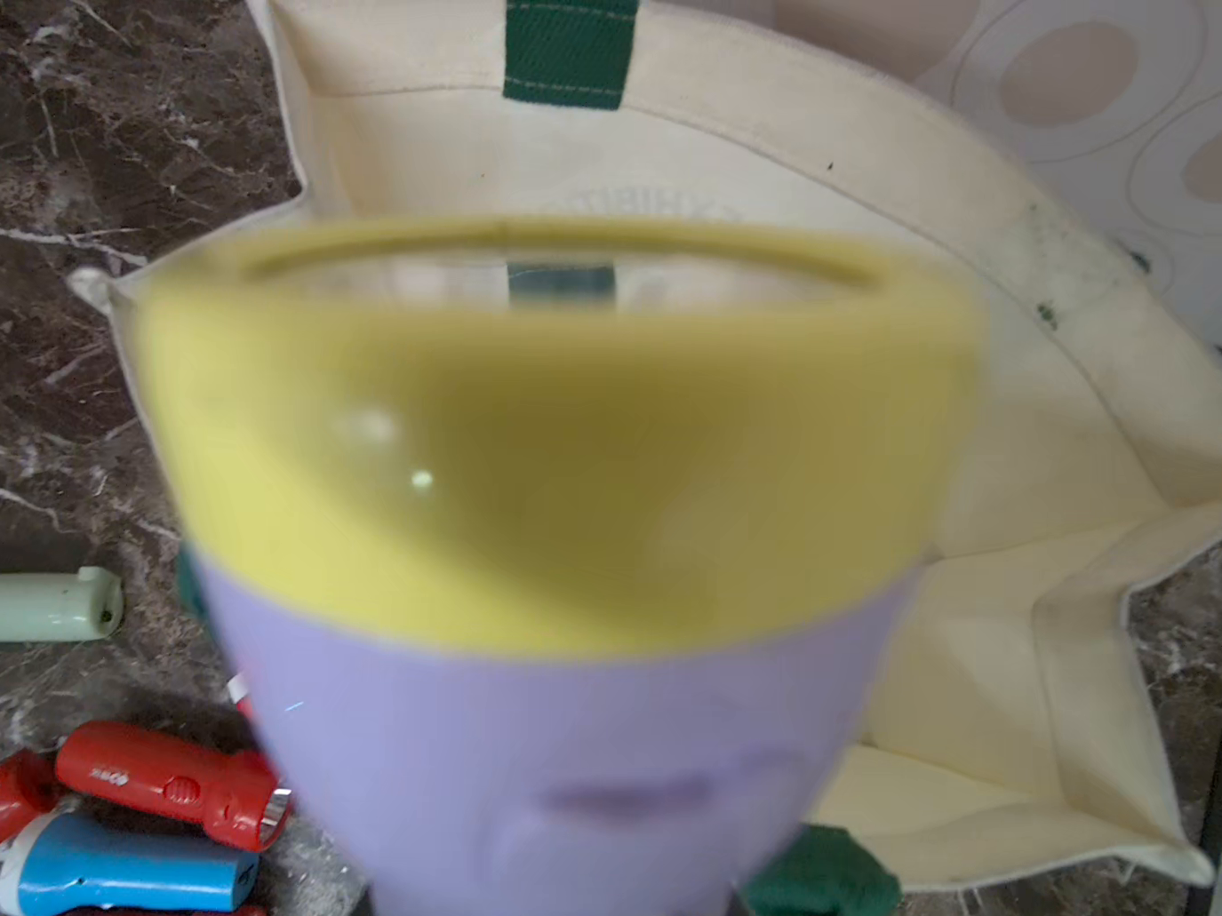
the red flashlight near (137, 768) depth from viewpoint = 321mm
the red flashlight near (137, 768) longest dimension = 126mm
